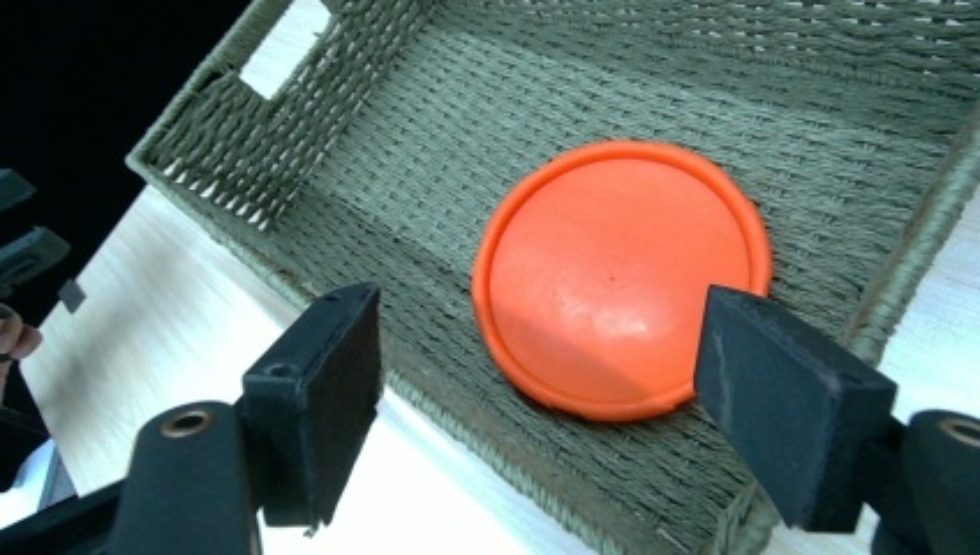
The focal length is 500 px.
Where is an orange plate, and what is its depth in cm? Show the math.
Location: (627, 225)
Edge pixels: (530, 393), (699, 156)
Span in the image = sqrt((699 - 530)**2 + (393 - 156)**2) = 291 px
Actual span ~ 14.9 cm
Depth = focal length * actual span / span in the image = 500 * 14.9 / 291 = 25.6 cm
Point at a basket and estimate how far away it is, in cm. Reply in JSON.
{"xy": [345, 179], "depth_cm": 39.7}
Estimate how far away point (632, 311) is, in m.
0.250
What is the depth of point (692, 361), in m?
0.231
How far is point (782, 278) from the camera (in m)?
0.242
